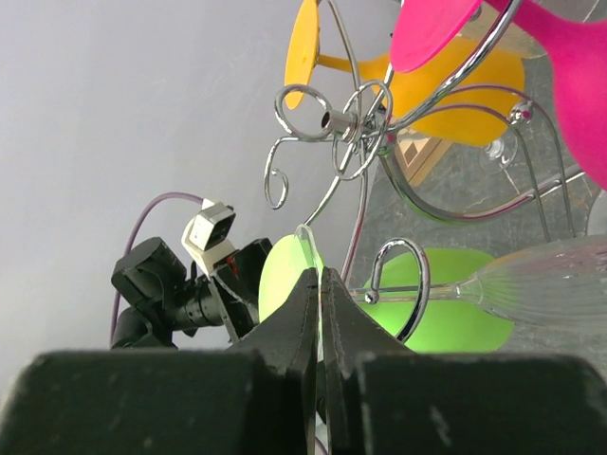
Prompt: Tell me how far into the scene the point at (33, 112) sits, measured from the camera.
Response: 72.4 cm

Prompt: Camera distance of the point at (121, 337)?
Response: 49.0 cm

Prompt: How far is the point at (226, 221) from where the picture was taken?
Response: 44.2 cm

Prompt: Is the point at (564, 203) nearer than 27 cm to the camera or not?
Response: No

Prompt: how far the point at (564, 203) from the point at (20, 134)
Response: 83.8 cm

